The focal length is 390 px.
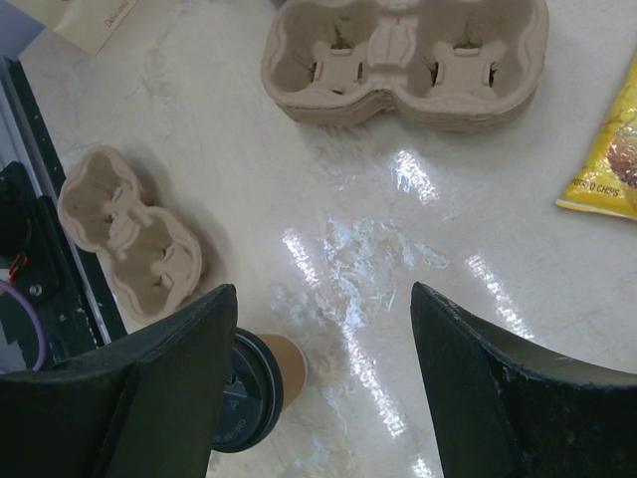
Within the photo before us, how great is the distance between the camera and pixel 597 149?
0.290m

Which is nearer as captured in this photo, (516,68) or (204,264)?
(516,68)

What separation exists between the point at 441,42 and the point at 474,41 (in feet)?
0.084

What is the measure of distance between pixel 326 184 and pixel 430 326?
27.4 centimetres

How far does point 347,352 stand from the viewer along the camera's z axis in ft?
1.162

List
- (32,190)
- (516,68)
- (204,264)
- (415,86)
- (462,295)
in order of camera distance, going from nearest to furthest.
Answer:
(516,68)
(415,86)
(462,295)
(204,264)
(32,190)

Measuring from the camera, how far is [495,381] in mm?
75

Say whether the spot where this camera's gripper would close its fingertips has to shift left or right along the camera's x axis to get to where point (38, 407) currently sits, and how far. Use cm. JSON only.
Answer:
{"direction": "left", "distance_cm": 3.5}

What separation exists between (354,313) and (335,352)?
40 mm

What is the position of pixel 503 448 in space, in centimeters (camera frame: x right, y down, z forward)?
(3.3, 3.8, 7.2)

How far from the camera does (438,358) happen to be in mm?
112

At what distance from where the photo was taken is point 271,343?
0.318 meters

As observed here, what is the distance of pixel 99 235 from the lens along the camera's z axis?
43.1 centimetres

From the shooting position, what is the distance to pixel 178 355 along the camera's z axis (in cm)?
9.1

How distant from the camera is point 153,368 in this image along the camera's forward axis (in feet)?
0.255

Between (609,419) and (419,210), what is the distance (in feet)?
1.004

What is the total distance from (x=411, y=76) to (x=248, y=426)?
284 millimetres

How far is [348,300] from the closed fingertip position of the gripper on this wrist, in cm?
21.3

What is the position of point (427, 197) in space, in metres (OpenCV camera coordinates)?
(0.089, -0.042, 0.346)

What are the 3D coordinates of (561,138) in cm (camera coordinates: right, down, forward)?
(19.1, -8.6, 31.4)

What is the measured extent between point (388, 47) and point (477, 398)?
0.282 m

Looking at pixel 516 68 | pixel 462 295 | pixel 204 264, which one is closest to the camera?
pixel 516 68

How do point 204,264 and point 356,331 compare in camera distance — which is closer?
point 356,331

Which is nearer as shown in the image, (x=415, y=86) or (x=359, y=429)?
(x=415, y=86)

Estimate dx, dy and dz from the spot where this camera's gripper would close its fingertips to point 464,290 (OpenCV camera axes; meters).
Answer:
(0.117, 0.020, 0.177)

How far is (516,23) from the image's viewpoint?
0.281m

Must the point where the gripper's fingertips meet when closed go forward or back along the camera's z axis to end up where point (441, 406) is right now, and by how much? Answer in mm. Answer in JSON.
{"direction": "back", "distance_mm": 40}
